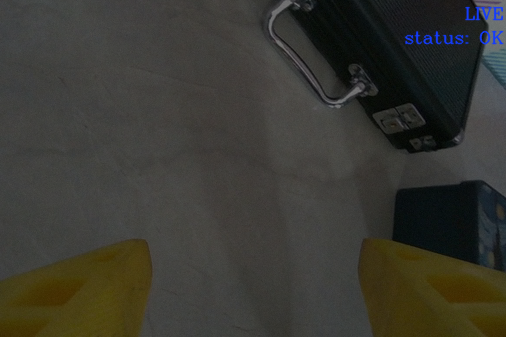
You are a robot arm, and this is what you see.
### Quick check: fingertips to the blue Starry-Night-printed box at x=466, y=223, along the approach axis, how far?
Estimated 14.1cm.

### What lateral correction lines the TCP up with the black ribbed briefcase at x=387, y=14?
11.0cm right or so.

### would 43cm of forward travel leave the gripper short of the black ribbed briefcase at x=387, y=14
no

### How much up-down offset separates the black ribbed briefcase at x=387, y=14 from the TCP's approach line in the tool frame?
Go 3.4cm up.

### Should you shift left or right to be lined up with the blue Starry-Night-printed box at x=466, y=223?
Right, as far as I can tell.

